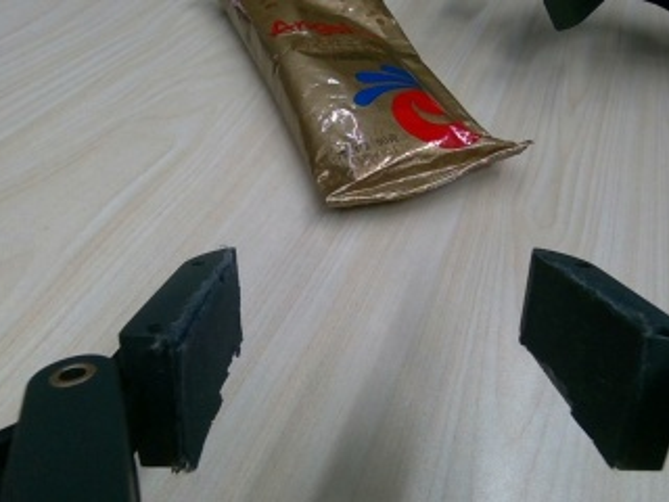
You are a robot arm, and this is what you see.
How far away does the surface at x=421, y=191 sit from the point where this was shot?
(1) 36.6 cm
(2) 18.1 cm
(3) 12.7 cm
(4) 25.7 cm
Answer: (2)
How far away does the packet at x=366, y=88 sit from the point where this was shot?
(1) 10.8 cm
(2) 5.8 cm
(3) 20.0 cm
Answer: (3)
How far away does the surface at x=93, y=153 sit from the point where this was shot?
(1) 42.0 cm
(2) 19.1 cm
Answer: (2)
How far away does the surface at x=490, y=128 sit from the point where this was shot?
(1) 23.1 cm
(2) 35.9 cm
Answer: (1)
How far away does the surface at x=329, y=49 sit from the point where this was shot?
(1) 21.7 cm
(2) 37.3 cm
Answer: (1)
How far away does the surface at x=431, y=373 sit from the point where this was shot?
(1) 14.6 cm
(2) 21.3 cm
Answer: (1)
